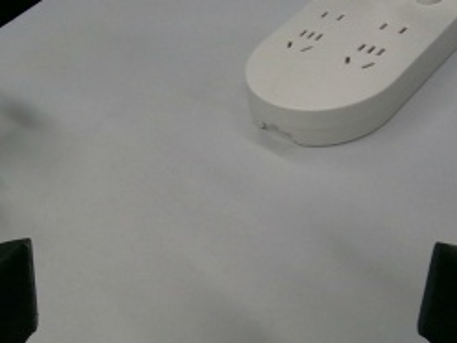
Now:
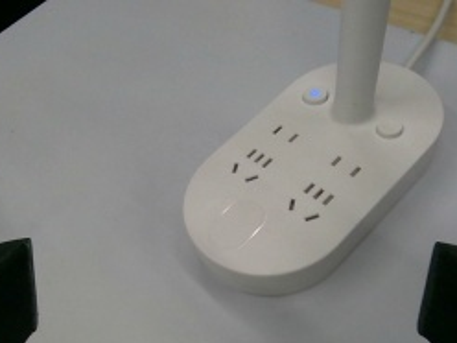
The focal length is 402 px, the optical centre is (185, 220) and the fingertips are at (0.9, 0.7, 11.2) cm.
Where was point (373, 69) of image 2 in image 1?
out of view
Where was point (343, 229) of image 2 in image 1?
[400, 67]
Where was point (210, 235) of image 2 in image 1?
[274, 89]
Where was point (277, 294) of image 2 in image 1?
[337, 141]
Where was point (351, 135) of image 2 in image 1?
[394, 8]
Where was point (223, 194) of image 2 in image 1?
[282, 62]
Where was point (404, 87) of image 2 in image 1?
out of view
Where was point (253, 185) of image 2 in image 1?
[308, 53]
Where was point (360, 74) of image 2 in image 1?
out of view
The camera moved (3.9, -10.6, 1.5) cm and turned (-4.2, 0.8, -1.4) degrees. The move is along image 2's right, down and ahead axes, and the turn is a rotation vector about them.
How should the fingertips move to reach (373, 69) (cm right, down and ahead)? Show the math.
In image 1: out of view, so can't triangulate
Depth ≈ 21.2 cm
Right of the camera ≈ 10.0 cm
Down from the camera ≈ -8.1 cm
From the fingertips = (right, down, depth) − fingertips = (10.0, -8.1, 21.2) − (0.9, 0.7, 11.2) = (9.1, -8.8, 10.0) cm
Between the fingers? no
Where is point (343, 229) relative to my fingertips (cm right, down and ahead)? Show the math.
In image 1: (400, 67)
Lens distortion: small
Without the rotation = (400, 67) rotated by (4.2, -0.8, 1.4) degrees = (403, 39)
Parallax in y = 39 − 229 = -190 px
Pixels from centre = 39 − 220 = -181 px
Depth = (focal length × move down − pixels from centre × move ahead) ÷ parallax = (402 × (-10.6) − (-181) × 1.5) ÷ (-190) = (-4261.2 − (-271.5)) ÷ (-190) = -3989.7 ÷ (-190) = 21.0 cm
Right of the camera = (x − centre x) × depth ÷ focal length = (343 − 185) × 21.0 ÷ 402 = 8.3 cm
Down from the camera = (y − centre y) × depth ÷ focal length = (229 − 220) × 21.0 ÷ 402 = 0.5 cm
From the fingertips = (right, down, depth) − fingertips = (8.3, 0.5, 21.0) − (0.9, 0.7, 11.2) = (7.4, -0.2, 9.8) cm
Between the fingers? no
